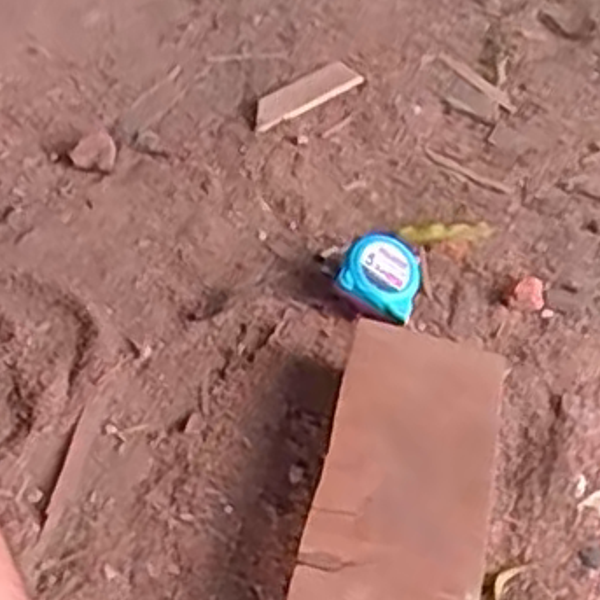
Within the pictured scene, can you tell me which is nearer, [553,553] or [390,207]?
[553,553]

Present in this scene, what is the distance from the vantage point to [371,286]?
0.786 m

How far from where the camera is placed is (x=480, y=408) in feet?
2.202

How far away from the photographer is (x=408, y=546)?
612 millimetres

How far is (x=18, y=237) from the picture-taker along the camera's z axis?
2.736ft

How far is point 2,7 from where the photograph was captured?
1088mm

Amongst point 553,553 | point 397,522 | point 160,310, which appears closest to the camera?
point 397,522

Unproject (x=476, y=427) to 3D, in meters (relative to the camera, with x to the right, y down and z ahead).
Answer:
(0.119, 0.086, 0.662)

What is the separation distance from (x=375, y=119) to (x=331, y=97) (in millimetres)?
50

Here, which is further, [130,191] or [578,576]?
[130,191]

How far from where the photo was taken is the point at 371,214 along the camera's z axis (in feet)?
2.944

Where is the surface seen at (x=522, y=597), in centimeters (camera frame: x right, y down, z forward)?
(15.1, 20.2, 65.8)

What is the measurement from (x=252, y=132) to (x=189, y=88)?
104 millimetres

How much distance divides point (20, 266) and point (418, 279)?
0.332 m

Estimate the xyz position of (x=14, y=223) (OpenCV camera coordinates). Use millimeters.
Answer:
(-248, -67, 846)

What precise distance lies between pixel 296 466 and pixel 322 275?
0.182 metres

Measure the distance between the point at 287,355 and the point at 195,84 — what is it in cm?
36.2

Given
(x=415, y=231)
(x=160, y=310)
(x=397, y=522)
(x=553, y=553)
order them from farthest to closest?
(x=415, y=231)
(x=160, y=310)
(x=553, y=553)
(x=397, y=522)

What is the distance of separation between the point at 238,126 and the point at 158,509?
42.4cm

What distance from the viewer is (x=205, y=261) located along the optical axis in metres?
0.830

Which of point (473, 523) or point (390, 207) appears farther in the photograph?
point (390, 207)

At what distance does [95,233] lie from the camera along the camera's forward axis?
851 mm

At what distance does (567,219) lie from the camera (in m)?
0.919
